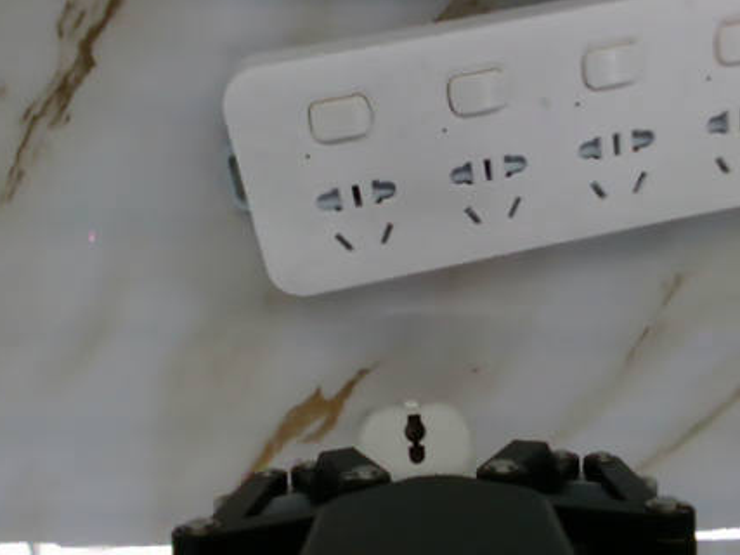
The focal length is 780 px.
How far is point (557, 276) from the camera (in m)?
0.296
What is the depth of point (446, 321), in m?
0.296
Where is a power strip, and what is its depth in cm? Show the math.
Pixel: (447, 144)
Endpoints: (547, 4), (593, 235)
Span in the image = √((593 − 547)² + (235 − 4)²) = 236 px
Actual span ≈ 7.5 cm
Depth = focal length × actual span ÷ span in the image = 780 × 7.5 ÷ 236 = 24.8 cm
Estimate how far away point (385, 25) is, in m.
0.251
